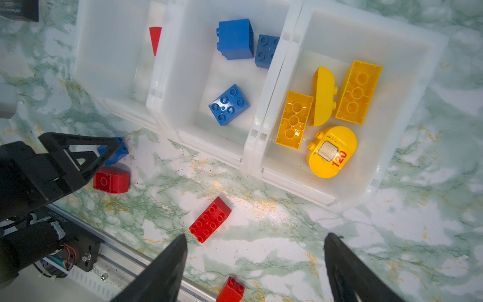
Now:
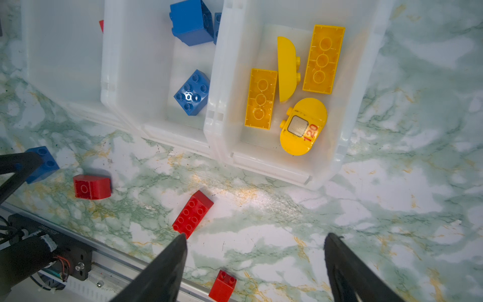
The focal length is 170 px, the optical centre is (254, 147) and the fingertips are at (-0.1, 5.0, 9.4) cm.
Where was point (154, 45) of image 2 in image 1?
[198, 57]
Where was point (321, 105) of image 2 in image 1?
[352, 134]
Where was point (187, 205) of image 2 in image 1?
[207, 211]
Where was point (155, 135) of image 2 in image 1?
[186, 141]
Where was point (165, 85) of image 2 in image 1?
[199, 93]
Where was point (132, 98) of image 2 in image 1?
[174, 105]
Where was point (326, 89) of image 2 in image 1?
[357, 120]
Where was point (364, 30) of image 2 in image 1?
[407, 76]
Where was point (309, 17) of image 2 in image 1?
[349, 51]
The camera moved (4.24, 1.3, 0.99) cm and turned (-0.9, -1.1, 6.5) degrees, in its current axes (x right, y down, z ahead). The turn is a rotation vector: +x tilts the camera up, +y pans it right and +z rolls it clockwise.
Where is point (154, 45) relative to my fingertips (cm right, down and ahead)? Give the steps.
Match in image 1: (198, 57)
Lens distortion: small
Without the rotation = (198, 57) rotated by (0.9, 1.1, -6.5) degrees = (191, 61)
Shift in x = 191 - 154 = 37 px
Pixels from centre = 191 - 254 = -63 px
Depth = (focal length * move right - pixels from centre * move ahead) / shift = (170 * 4.24 - (-63) * 0.99) / 37 = (720.8 - (-62.37)) / 37 = 783.17 / 37 = 21.2 cm
Right of the camera: about -12.7 cm
Down from the camera: about -11.9 cm
Offset = (right, down, depth) - fingertips = (-12.7, -11.9, 21.2) - (-0.1, 5.0, 9.4) = (-12.6, -16.9, 11.8) cm
Between the fingers? no
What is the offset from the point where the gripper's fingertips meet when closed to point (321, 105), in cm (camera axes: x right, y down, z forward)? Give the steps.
Match in image 1: (352, 134)
Lens distortion: small
Without the rotation = (352, 134) rotated by (0.9, 1.1, -6.5) degrees = (354, 120)
Shift in x = 354 - 321 = 33 px
Pixels from centre = 354 - 254 = 100 px
Depth = (focal length * move right - pixels from centre * move ahead) / shift = (170 * 4.24 - 100 * 0.99) / 33 = (720.8 - 99) / 33 = 621.8 / 33 = 18.8 cm
Right of the camera: about 7.4 cm
Down from the camera: about -4.3 cm
Offset = (right, down, depth) - fingertips = (7.4, -4.3, 18.8) - (-0.1, 5.0, 9.4) = (7.5, -9.3, 9.4) cm
Between the fingers? no
